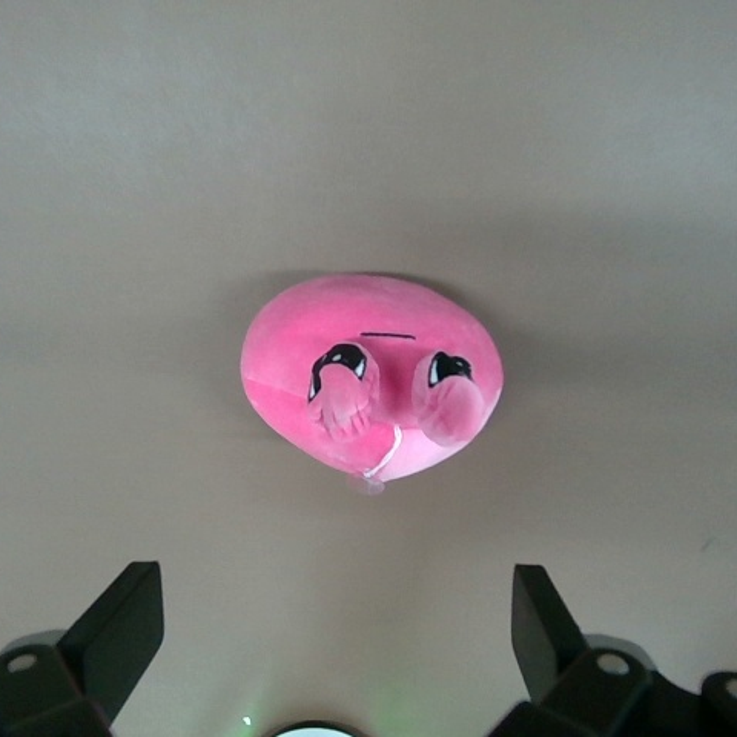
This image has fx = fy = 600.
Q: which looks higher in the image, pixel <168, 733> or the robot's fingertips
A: the robot's fingertips
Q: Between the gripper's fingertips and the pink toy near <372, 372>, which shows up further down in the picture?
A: the gripper's fingertips
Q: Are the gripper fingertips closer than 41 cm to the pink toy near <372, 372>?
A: yes
